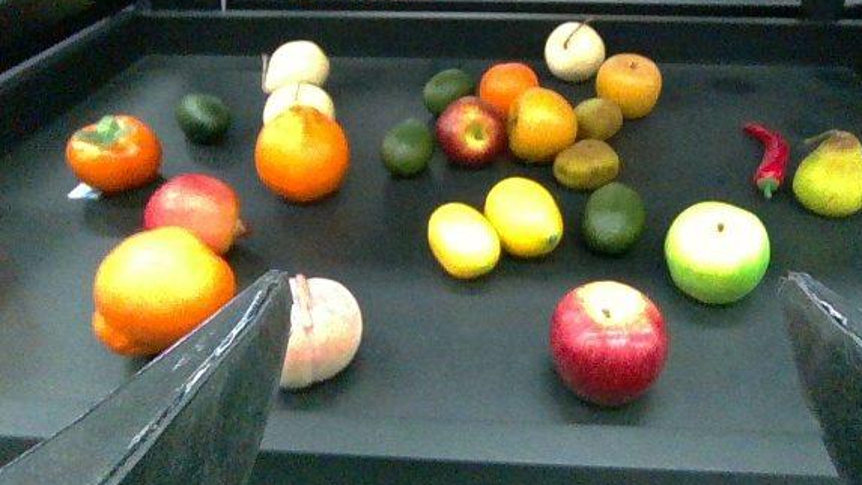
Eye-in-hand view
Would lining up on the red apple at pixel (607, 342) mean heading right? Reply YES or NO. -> YES
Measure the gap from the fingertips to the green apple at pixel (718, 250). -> about 44.7 cm
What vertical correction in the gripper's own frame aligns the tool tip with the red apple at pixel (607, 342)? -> 24.0 cm down
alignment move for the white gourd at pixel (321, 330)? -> 12.2 cm left; 24.6 cm down
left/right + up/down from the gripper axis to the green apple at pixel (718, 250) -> 19.0 cm right; 24.7 cm down
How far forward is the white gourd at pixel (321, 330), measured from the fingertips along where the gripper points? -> about 23.0 cm
